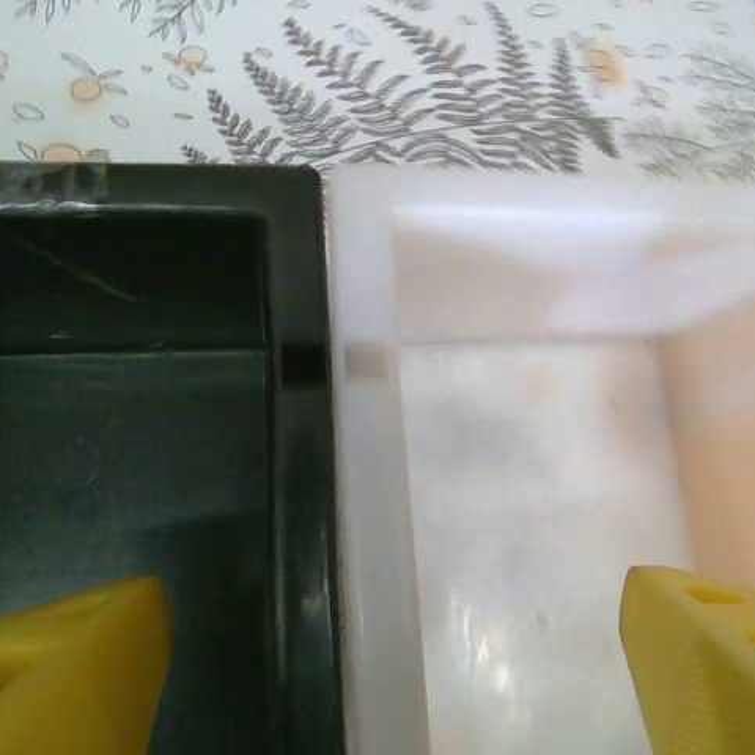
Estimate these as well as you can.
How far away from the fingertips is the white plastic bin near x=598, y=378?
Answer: roughly 0.118m
